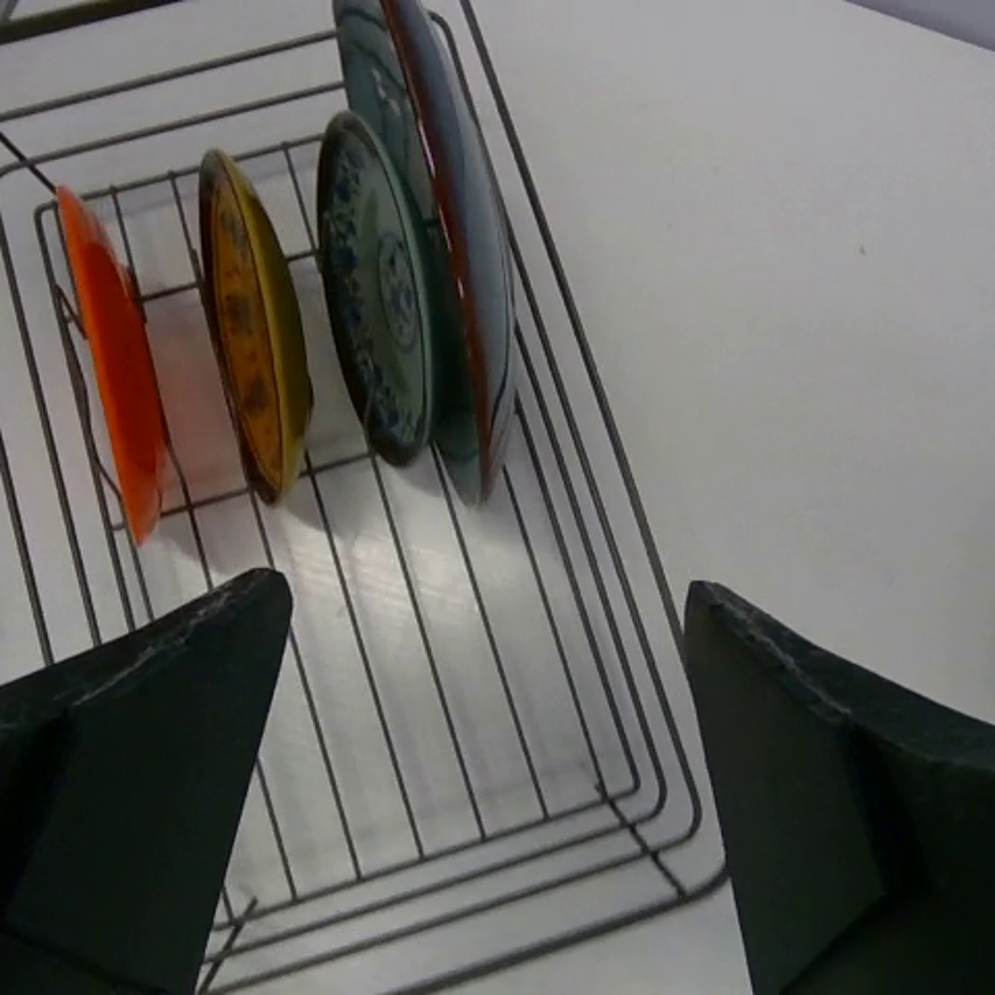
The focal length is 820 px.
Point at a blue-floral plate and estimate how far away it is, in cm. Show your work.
Position in the image: (374, 239)
Edges: (356, 115), (399, 462)
Size in pixels = sqrt((399 - 356)^2 + (462 - 115)^2) = 350 px
Real size ≈ 14.9 cm
Depth = focal length * real size / size in pixels = 820 * 14.9 / 350 = 34.9 cm
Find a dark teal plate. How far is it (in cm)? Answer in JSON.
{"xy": [479, 363], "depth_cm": 27.0}
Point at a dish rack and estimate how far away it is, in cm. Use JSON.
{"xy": [479, 799], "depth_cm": 39.9}
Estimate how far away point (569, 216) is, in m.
0.446
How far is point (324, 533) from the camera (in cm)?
41.5
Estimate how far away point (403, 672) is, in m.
0.406
